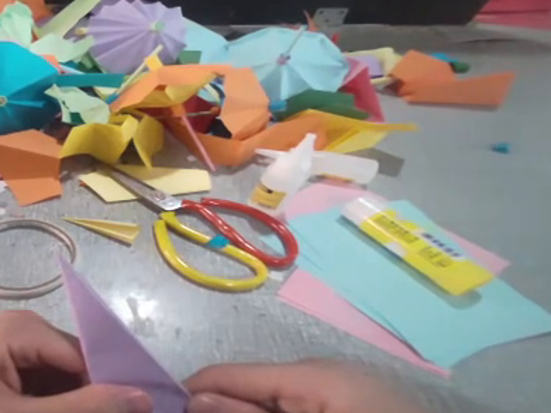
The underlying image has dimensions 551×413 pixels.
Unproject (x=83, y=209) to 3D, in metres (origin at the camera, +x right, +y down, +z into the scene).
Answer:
(-0.151, 0.005, 0.364)

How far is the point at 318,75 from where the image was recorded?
55.7cm

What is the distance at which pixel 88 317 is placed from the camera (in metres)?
0.18

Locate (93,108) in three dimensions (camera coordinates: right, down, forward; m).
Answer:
(-0.157, -0.123, 0.401)

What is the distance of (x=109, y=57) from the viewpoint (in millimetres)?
474

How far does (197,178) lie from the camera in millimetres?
428

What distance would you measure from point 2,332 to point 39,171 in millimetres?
240

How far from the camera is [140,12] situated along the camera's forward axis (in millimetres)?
493

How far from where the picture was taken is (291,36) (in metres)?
0.55

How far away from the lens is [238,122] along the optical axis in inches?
16.97

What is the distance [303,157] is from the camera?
1.234 ft

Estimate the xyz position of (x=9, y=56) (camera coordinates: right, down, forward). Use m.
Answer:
(-0.217, -0.179, 0.346)

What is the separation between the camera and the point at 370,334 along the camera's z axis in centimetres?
35.9
